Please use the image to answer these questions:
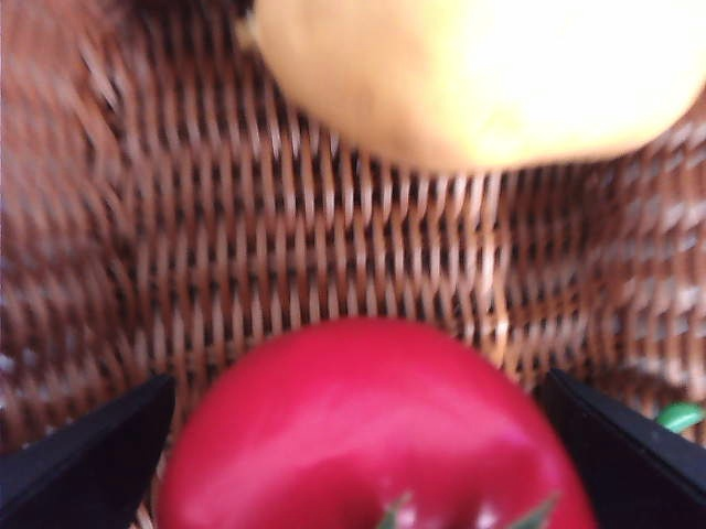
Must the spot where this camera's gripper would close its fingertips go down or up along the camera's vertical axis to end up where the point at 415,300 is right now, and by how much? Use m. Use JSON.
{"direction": "up", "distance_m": 0.019}

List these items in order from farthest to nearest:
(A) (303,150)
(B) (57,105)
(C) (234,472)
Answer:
1. (A) (303,150)
2. (B) (57,105)
3. (C) (234,472)

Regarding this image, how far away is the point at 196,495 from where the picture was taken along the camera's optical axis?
7.8cm

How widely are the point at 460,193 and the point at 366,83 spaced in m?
0.062

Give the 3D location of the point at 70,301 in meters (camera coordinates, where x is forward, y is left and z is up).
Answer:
(0.119, 0.069, -0.009)

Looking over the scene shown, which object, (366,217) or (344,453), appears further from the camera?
(366,217)

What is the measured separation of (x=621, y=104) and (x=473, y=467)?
0.072 metres

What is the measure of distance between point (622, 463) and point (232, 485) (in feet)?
0.222

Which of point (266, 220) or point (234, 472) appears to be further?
point (266, 220)

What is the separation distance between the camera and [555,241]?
0.149 meters

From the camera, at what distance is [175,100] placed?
0.446 ft

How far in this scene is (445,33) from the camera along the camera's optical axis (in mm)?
81

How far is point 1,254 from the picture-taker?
0.342 ft

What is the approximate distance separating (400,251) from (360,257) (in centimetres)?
1.2

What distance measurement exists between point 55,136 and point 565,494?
0.130 m

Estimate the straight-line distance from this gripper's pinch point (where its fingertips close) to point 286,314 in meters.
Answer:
0.034

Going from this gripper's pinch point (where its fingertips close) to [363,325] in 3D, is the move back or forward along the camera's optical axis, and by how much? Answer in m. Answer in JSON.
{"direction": "back", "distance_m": 0.029}

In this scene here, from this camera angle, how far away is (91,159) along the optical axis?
12.6 centimetres

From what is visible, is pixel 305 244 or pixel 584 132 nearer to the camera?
pixel 584 132

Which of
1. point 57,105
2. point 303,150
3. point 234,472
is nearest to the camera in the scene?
point 234,472

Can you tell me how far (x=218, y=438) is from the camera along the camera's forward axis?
82mm

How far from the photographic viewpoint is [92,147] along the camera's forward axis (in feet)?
0.417

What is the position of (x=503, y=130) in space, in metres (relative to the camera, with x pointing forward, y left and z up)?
(0.093, -0.026, 0.025)

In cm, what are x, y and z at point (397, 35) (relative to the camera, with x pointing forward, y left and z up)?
(8.2, -0.6, 3.8)

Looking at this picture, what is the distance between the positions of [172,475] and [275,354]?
0.084 ft

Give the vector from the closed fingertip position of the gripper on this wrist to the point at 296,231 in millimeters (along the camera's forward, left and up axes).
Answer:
(18, 19, 39)

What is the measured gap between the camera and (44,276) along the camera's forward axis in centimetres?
11.3
